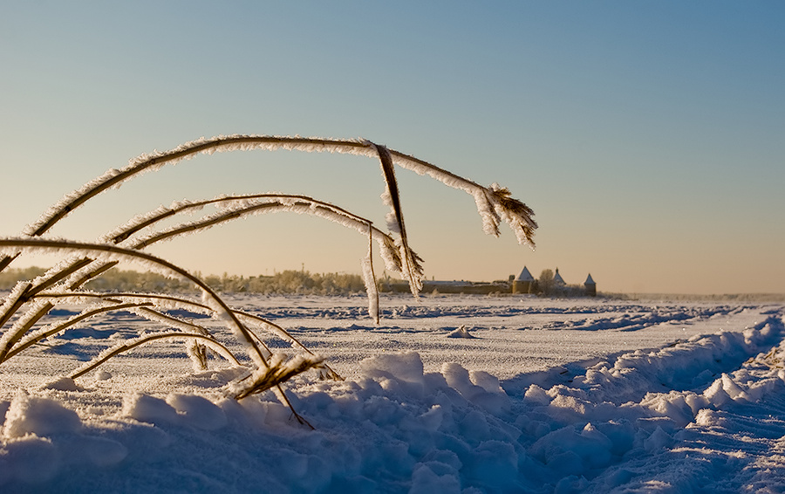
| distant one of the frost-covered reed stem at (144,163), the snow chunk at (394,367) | the snow chunk |
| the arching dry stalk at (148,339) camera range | 1.5m |
